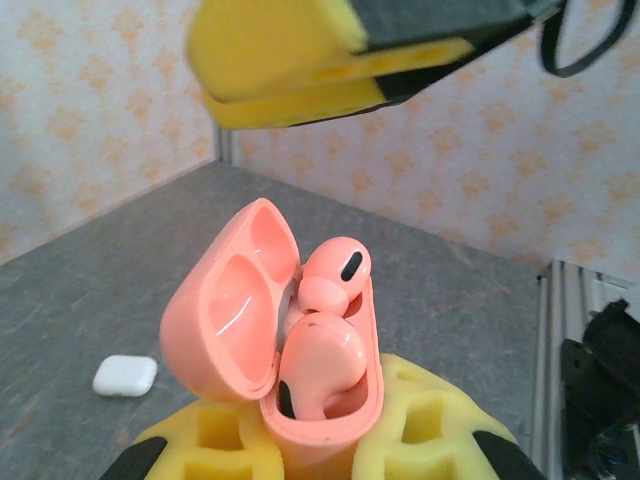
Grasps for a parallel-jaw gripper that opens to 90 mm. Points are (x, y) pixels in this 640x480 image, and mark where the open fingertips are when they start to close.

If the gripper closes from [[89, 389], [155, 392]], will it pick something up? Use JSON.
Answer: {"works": true}

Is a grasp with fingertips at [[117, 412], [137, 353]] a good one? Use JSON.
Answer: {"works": true}

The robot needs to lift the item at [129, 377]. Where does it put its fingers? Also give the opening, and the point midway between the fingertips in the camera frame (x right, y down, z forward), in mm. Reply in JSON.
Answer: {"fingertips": [[114, 414], [138, 350]], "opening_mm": 80, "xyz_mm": [-204, 151, 424]}

